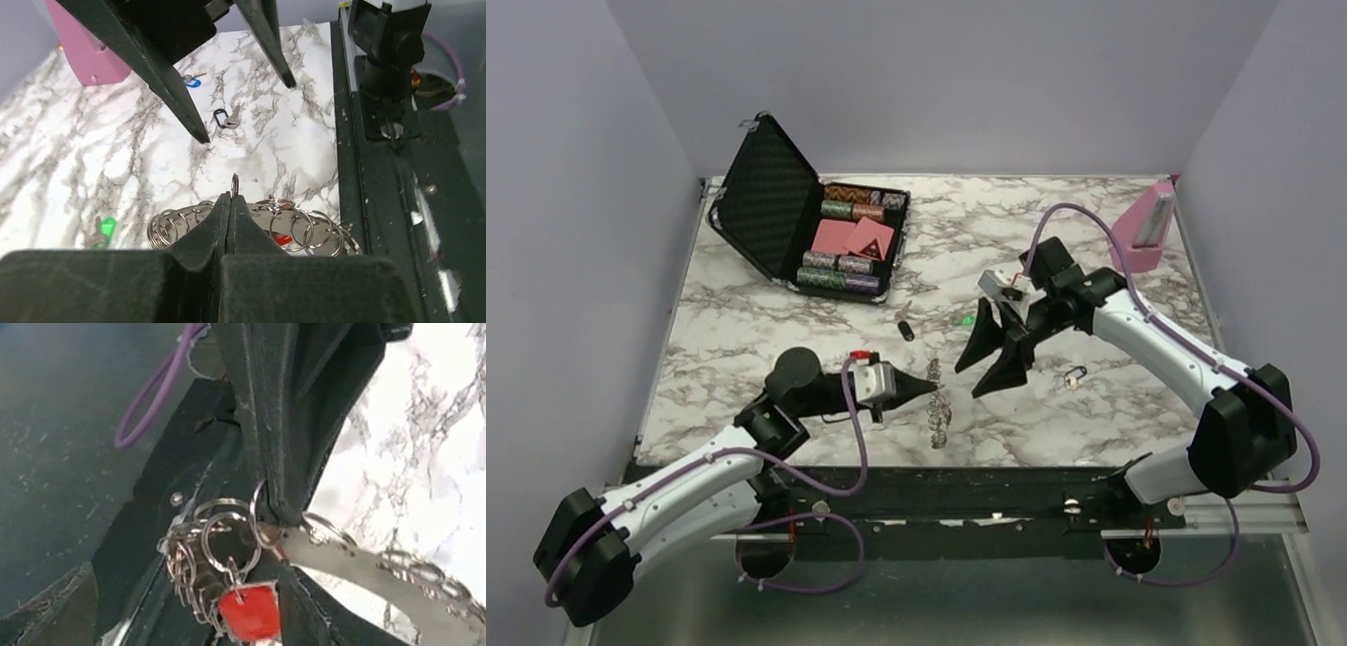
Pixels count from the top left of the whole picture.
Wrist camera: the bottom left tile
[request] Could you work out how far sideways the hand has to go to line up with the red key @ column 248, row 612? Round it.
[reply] Estimate: 2 cm right.
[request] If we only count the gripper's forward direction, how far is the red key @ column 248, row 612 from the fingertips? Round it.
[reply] The red key @ column 248, row 612: 2 cm.
